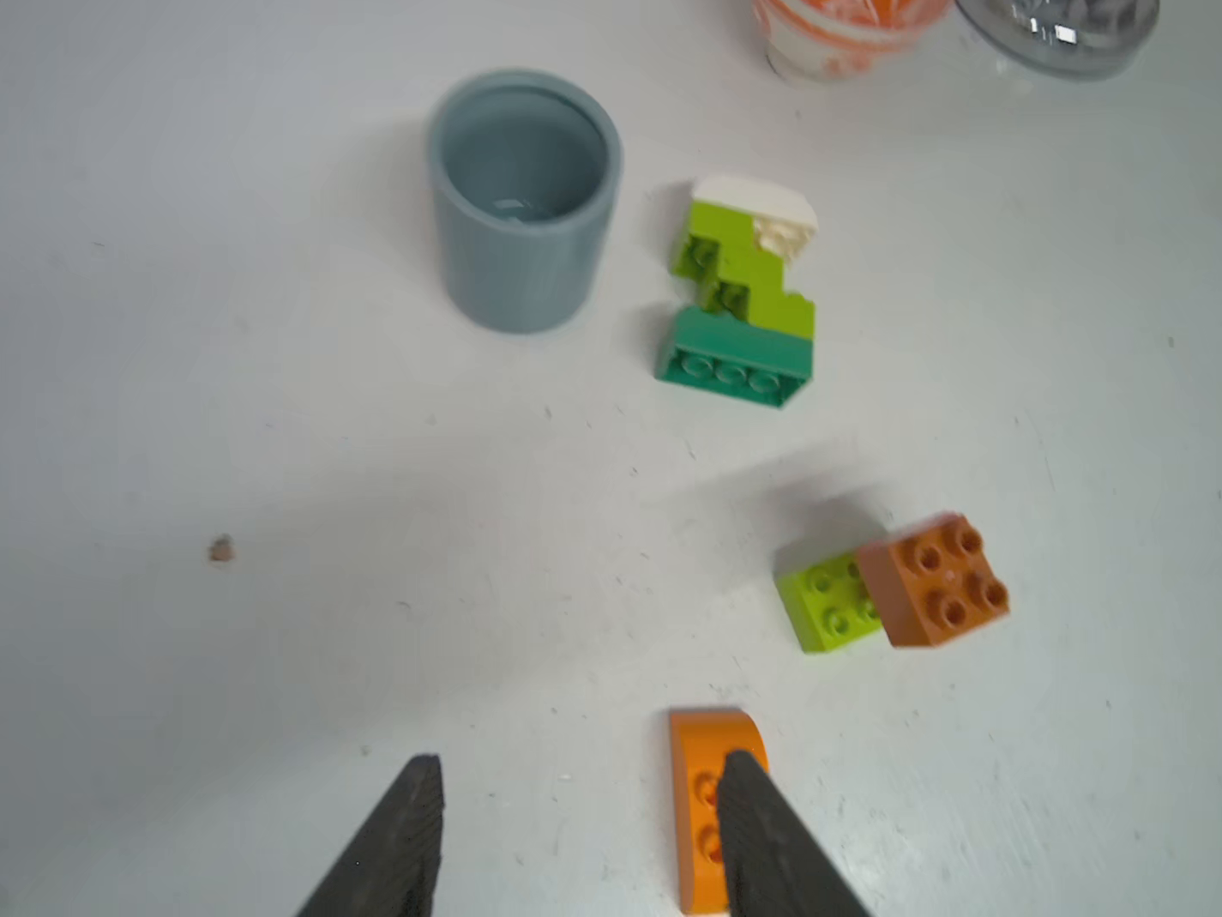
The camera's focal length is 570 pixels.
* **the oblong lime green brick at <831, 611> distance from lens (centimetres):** 23.2
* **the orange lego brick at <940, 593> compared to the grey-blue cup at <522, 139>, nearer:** orange lego brick
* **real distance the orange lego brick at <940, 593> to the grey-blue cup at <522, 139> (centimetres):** 22.4
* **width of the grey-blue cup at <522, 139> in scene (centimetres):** 6.7
